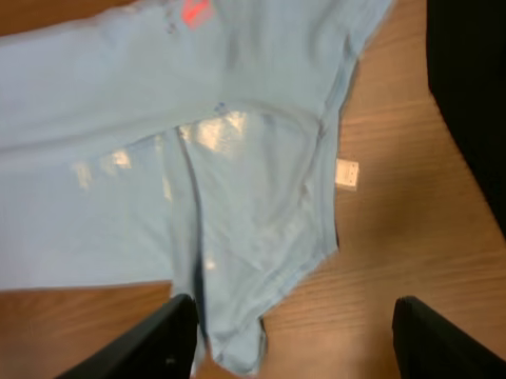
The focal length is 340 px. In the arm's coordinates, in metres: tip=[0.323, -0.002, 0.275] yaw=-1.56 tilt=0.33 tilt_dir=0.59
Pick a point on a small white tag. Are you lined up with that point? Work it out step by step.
Small white tag: pixel (347, 167)
Where the gripper would land: (344, 181)
Offset right in the picture ≈ 0.003 m
Offset up in the picture ≈ 0.015 m
Picture right, in the arm's axes = (cos(yaw), sin(yaw)) = (cos(-1.56), sin(-1.56)) = (0.011, -1.000)
Picture up, in the arm's axes = (-sin(yaw), cos(yaw)) = (1.000, 0.011)
Move = offset right · picture right + offset up · picture up = 0.003 · (0.011, -1.000) + 0.015 · (1.000, 0.011) = (0.015, -0.003) m
Goal = tip + move = (0.323, -0.002) + (0.015, -0.003) = (0.338, -0.005) m
Length of the move = √(0.015² + (-0.003)²) = 0.015 m
Lined up (within 0.02 m)? 0.015 < 0.02, so yes
